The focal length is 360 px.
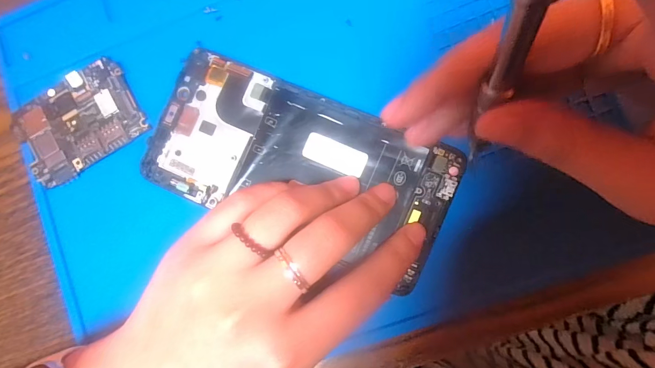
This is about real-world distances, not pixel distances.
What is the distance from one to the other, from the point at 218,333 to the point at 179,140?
103 millimetres

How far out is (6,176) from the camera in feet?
0.661

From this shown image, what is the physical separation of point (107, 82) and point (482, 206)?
0.202 meters

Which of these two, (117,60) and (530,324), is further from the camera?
(117,60)

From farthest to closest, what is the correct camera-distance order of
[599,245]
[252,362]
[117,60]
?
1. [117,60]
2. [599,245]
3. [252,362]

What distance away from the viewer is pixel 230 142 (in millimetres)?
180

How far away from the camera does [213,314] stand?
122mm

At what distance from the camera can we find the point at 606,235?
162mm

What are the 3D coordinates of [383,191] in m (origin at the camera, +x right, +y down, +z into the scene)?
(0.025, 0.003, 0.164)

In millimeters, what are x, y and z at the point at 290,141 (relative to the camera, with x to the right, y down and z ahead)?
(-18, -21, 176)

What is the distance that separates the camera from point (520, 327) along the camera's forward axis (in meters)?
0.166

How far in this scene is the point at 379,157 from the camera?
0.171 meters

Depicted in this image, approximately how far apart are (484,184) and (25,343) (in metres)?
0.253

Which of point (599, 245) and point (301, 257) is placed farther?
point (599, 245)

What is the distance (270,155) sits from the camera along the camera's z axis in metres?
0.177

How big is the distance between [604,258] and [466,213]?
6.1cm

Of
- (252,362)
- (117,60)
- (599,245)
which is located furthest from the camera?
(117,60)

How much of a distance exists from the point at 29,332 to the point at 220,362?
0.144 meters

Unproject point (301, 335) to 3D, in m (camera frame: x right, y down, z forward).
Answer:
(-0.009, 0.052, 0.124)

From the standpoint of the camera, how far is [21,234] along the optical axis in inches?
7.79

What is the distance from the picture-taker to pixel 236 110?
0.592 ft

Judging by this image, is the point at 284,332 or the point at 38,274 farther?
the point at 38,274

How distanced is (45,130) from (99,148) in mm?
31
